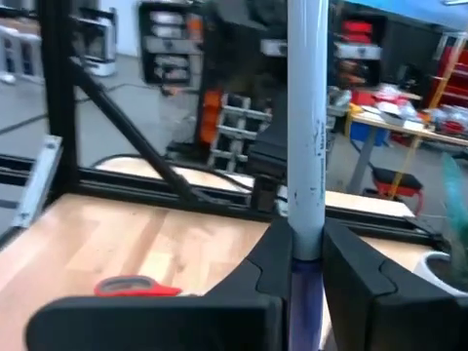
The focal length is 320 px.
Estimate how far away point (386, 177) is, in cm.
238.3
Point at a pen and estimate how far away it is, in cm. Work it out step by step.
Location: (307, 128)
Edges: (288, 175), (325, 175)
Size in pixels = 325 - 288 = 37 px
Actual size ≈ 1.1 cm
Distance from the camera = focal length × actual size / size in pixels = 320 × 1.1 / 37 = 9.5 cm
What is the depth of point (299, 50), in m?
0.090
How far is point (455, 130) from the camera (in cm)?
233.5
